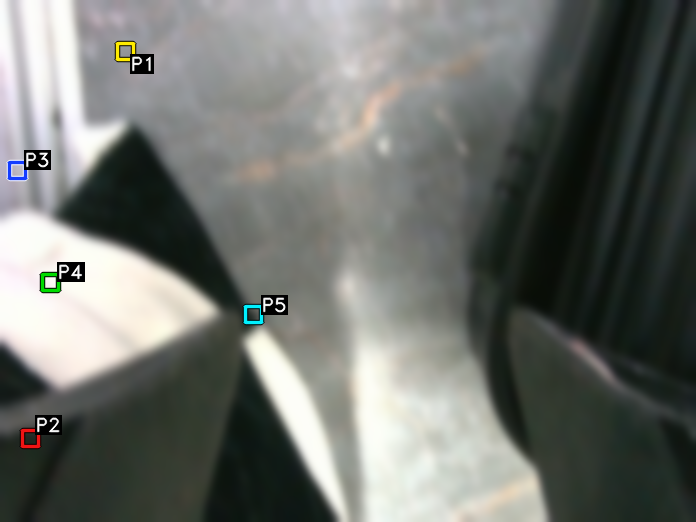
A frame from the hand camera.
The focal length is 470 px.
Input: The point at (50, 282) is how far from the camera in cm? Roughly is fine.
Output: It's roughly 21cm from the lens.
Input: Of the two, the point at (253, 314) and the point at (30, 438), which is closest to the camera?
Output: The point at (30, 438), by the look of it.
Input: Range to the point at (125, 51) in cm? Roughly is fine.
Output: Somewhere near 29cm.
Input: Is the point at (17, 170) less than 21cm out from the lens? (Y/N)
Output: N
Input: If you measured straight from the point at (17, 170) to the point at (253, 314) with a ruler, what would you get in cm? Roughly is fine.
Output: 21cm or so.
